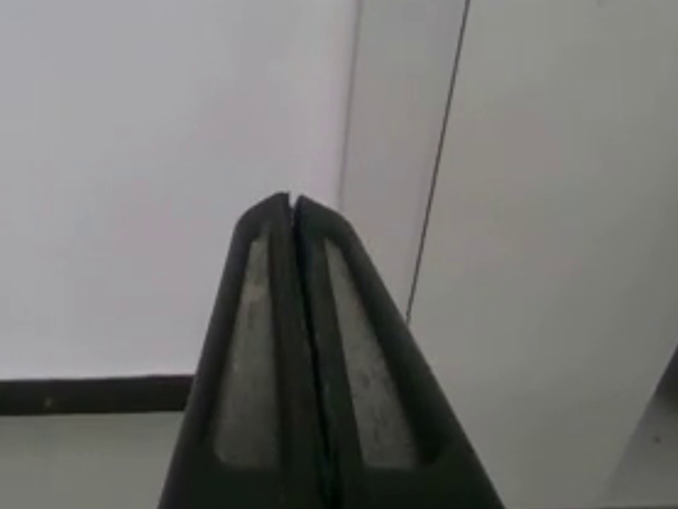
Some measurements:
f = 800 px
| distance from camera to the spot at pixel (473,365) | 78 cm. |
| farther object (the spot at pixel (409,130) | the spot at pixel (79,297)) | The spot at pixel (79,297). |
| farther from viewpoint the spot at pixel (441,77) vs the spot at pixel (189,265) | The spot at pixel (189,265). |
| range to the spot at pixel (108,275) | 101 cm. |
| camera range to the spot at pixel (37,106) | 85 cm. |
